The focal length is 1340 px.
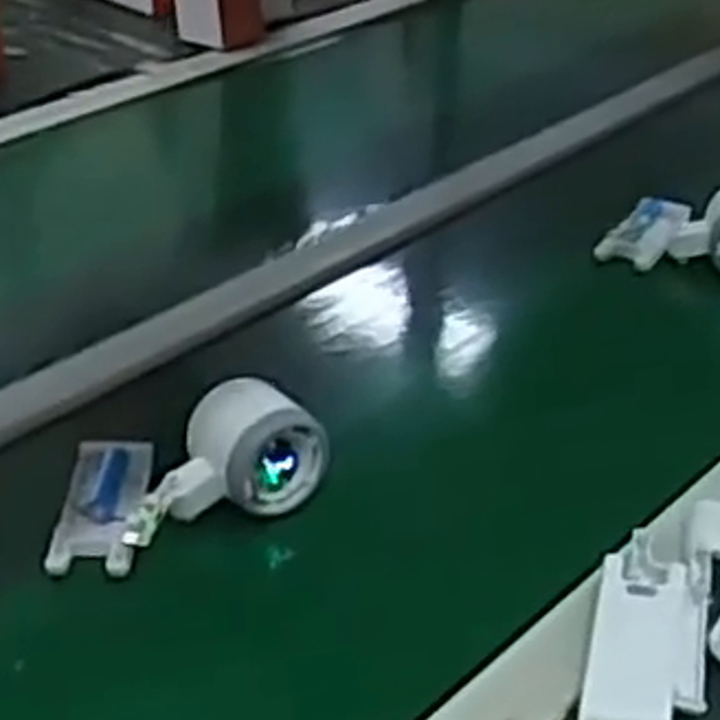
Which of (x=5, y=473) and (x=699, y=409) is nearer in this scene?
(x=5, y=473)

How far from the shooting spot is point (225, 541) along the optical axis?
2.333ft

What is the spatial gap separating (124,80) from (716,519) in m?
0.753

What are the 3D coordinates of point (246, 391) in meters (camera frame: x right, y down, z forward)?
(-0.058, 0.017, 0.690)

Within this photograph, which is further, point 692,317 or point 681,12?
point 681,12

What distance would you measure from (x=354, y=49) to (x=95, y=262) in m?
0.366

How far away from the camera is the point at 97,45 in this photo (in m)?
1.318

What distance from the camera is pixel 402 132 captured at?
1.526 meters

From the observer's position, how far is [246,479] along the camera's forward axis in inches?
26.34

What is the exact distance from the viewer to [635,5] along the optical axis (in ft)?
5.942

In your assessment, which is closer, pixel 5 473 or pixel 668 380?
pixel 5 473

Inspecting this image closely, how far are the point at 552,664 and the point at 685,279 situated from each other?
1.445 feet

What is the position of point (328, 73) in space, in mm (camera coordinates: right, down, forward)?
(-35, -311, 1491)

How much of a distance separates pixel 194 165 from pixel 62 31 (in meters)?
0.178

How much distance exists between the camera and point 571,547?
2.137ft

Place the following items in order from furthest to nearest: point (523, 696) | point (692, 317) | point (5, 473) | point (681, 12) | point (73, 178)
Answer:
point (681, 12) → point (73, 178) → point (692, 317) → point (5, 473) → point (523, 696)

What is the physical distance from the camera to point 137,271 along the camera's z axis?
1460 mm

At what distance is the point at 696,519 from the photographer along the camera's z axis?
0.677m

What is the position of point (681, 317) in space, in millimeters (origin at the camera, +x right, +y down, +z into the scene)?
(222, -29, 928)

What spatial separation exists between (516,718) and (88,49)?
36.50 inches

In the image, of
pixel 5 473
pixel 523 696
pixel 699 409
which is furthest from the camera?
pixel 699 409

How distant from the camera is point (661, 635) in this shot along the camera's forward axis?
0.593 metres

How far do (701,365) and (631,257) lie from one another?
99 millimetres
